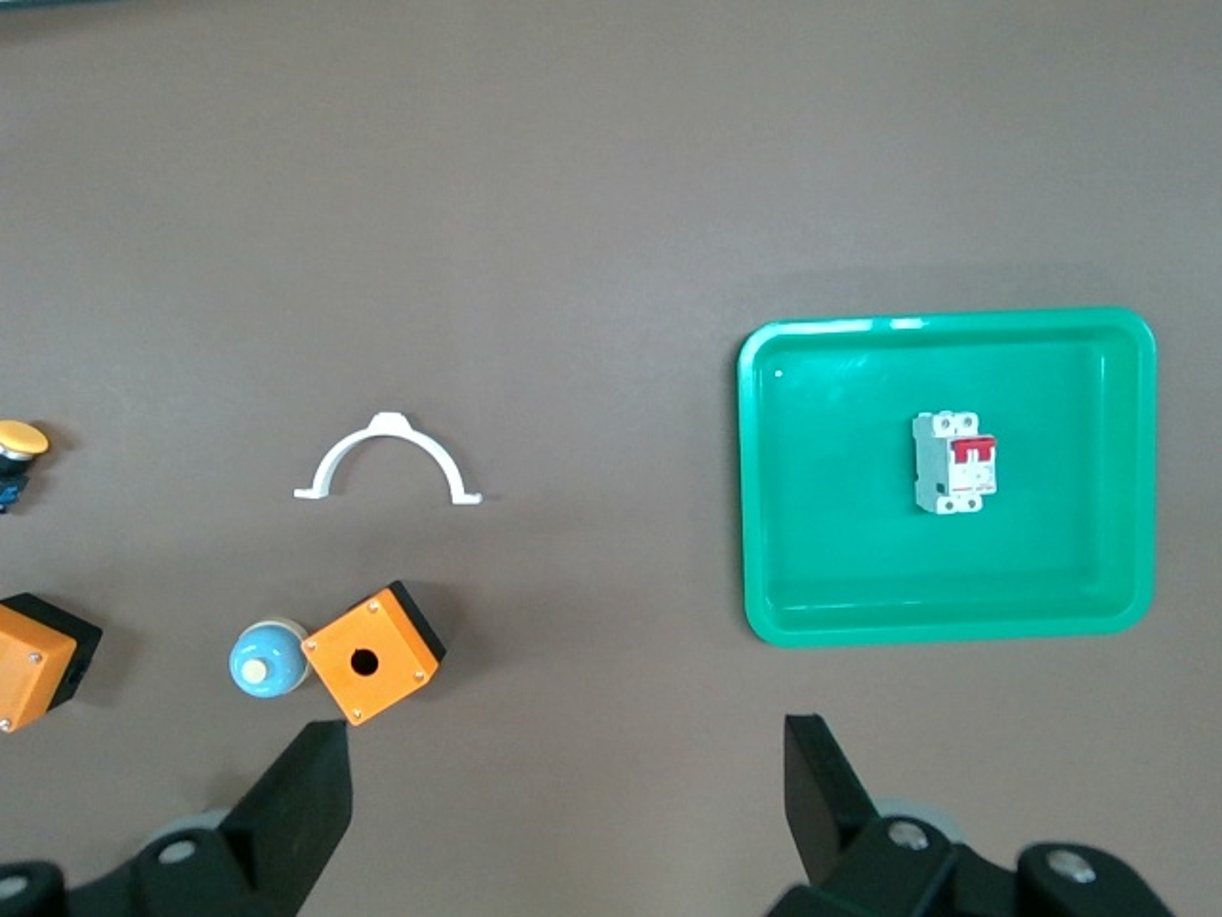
* **the circuit breaker @ x=953, y=463 distance to camera:** 21.7 in
* **the green tray @ x=821, y=554 distance to camera:** 24.4 in
* **the green tray @ x=821, y=554 measured width:** 13.0 in
